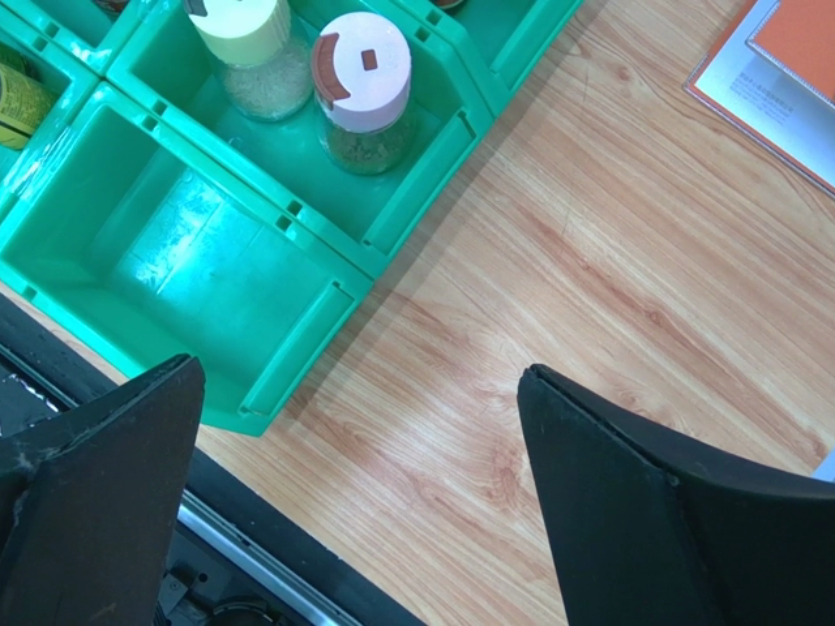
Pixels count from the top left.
**gap between jaw tips and the jar at column 363, row 52?**
~17.5 centimeters

**The gripper needs to line up with the green bin at column 142, row 247; what side-to-side move does that take?**
Left by 14.7 centimeters

**Find the depth of the green bin at column 142, row 247.**
~37.5 centimeters

